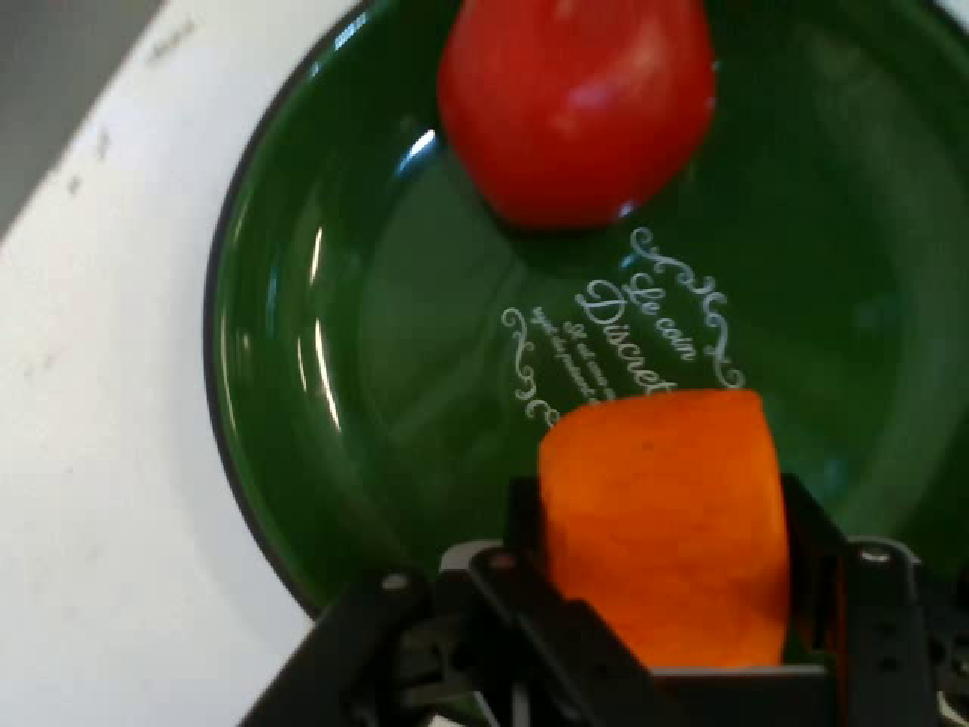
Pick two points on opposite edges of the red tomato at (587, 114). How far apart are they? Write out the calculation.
Physical size ≈ 6.7 cm
Opposite edges: (441, 114), (710, 114)
Apparent size = 710 - 441 = 269 px
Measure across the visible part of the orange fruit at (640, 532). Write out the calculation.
Physical size ≈ 4.2 cm
Opposite edges: (541, 537), (786, 526)
Apparent size = √((786 - 541)² + (537 - 526)²) = 245 px
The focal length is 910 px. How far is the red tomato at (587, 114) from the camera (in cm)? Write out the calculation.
Distance = focal length × physical size / apparent size = 910 × 6.7 / 269 = 22.7 cm
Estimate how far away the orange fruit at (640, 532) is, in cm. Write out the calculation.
Distance = focal length × physical size / apparent size = 910 × 4.2 / 245 = 15.6 cm
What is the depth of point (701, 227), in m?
0.261
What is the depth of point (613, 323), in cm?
26.2
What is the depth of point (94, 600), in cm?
28.3
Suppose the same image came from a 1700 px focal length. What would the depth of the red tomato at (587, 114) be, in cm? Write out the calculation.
Distance = focal length × physical size / apparent size = 1700 × 6.7 / 269 = 42.3 cm
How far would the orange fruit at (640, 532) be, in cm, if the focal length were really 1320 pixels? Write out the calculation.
Distance = focal length × physical size / apparent size = 1320 × 4.2 / 245 = 22.6 cm
